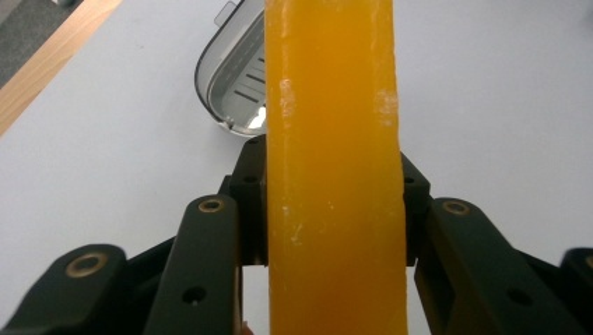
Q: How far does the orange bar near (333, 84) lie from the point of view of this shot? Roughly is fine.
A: Somewhere near 0.08 meters.
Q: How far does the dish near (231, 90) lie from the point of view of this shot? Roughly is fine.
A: Somewhere near 0.23 meters.
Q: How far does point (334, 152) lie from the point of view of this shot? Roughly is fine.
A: Somewhere near 0.08 meters.
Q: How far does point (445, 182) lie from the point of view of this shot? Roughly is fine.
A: Somewhere near 0.23 meters.
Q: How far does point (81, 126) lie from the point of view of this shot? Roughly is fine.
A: Somewhere near 0.27 meters.
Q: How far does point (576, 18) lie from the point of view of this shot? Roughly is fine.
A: Somewhere near 0.25 meters.
